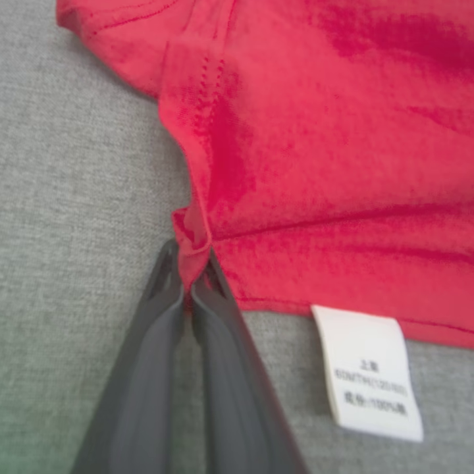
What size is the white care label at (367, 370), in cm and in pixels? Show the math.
Real size ~ 3.2 cm
Edges: (357, 312), (380, 435)
Apparent size = sqrt((380 - 357)**2 + (435 - 312)**2) = 125 px
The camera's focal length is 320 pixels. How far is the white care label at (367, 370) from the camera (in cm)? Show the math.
Depth = focal length * real size / apparent size = 320 * 3.2 / 125 = 8.2 cm
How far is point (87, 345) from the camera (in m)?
0.081
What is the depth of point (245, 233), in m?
0.099
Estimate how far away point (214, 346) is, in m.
0.068
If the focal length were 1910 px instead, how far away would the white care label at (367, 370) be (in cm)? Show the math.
Depth = focal length * real size / apparent size = 1910 * 3.2 / 125 = 48.9 cm
